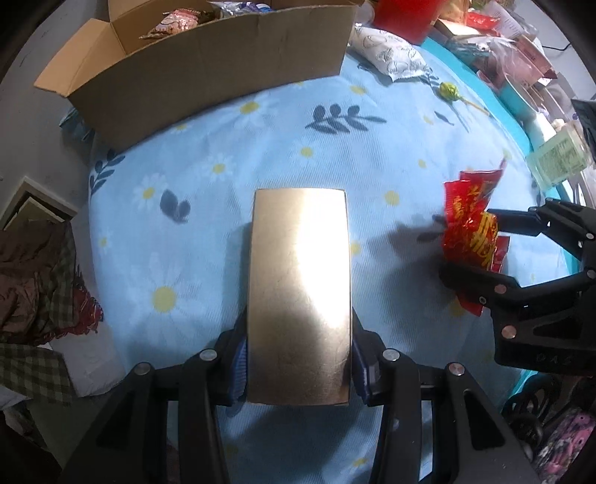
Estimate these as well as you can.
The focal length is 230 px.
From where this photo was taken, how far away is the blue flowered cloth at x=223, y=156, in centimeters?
14.5 cm

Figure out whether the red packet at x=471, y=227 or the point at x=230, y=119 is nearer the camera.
the red packet at x=471, y=227

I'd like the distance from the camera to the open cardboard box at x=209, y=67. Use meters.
0.115 m

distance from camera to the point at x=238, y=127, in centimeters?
15.3 cm

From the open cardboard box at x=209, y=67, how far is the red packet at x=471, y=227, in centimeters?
20.2 cm

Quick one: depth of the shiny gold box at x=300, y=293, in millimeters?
96 mm

